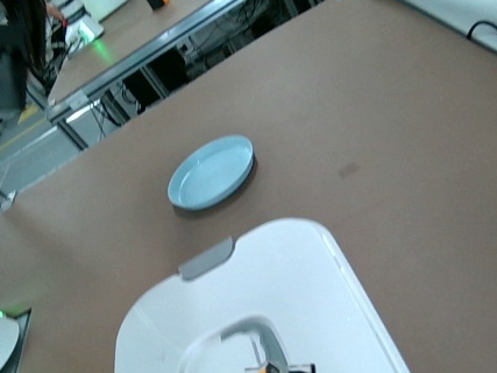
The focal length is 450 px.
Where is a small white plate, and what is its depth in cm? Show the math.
Pixel: (217, 169)
Opposite edges: (171, 202), (252, 144)
Size in the image = sqrt((252 - 171)**2 + (202 - 144)**2) = 100 px
True size ~ 18.0 cm
Depth = focal length * true size / size in the image = 450 * 18.0 / 100 = 81.0 cm
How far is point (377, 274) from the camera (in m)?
0.54
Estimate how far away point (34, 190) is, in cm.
126.2
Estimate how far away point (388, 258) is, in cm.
54.5
